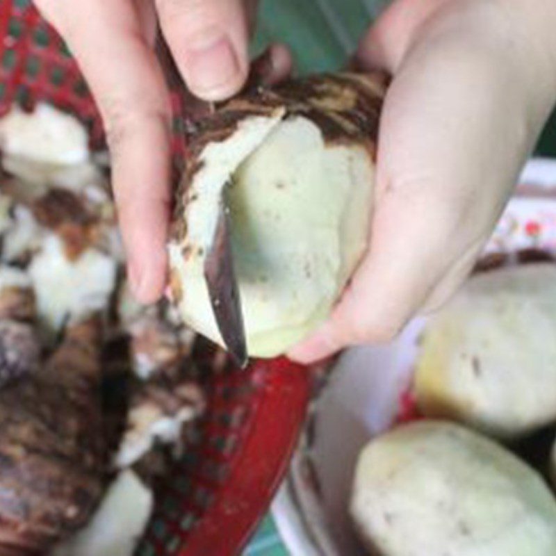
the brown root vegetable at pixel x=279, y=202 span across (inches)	2.1
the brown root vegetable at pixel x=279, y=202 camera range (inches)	20.2
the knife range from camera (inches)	18.7
